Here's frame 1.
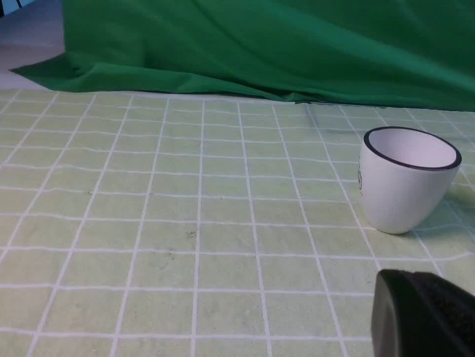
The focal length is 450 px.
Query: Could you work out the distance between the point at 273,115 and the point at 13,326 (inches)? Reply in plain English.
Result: The distance separating the point at 273,115 and the point at 13,326 is roughly 15.8 in.
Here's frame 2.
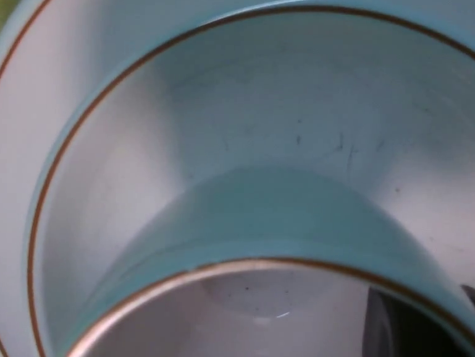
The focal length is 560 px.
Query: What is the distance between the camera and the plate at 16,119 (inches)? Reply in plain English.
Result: The camera sees the plate at 16,119 at a depth of 6.0 in.
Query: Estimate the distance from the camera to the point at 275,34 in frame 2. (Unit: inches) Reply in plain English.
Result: The picture puts the point at 275,34 in frame 2 at a depth of 5.8 in.
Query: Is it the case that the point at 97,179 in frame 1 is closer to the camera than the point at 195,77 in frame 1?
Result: Yes.
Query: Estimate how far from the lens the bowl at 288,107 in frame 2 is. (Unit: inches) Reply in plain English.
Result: The bowl at 288,107 in frame 2 lies at roughly 6.0 in from the camera.
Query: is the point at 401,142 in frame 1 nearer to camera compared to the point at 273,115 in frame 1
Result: Yes.
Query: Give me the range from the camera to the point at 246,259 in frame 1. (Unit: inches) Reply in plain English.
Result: As far as I can tell, the point at 246,259 in frame 1 is 13.6 in from the camera.
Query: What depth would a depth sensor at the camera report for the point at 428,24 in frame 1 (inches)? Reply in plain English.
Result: Along the camera's viewing axis, the point at 428,24 in frame 1 is 23.8 in out.
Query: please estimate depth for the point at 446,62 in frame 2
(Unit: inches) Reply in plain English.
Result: In camera coordinates, the point at 446,62 in frame 2 has a depth of 5.6 in.
